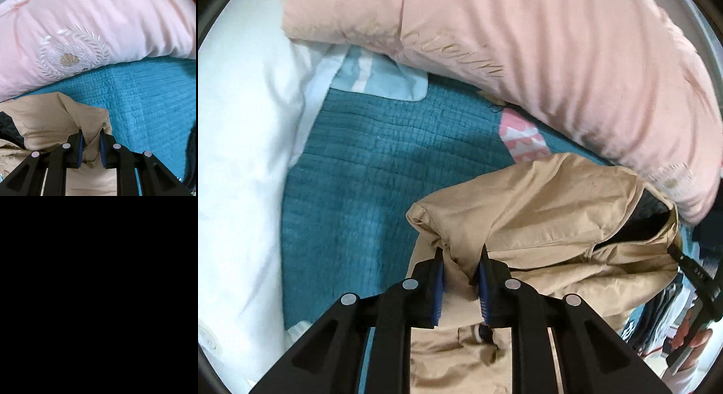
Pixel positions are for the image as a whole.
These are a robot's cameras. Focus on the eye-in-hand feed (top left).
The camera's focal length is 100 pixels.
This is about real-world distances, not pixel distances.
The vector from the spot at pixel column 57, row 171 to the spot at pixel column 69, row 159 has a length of 1.8 cm.
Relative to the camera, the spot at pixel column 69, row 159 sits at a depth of 6.2 cm.
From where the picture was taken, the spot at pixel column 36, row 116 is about 12.6 cm away.
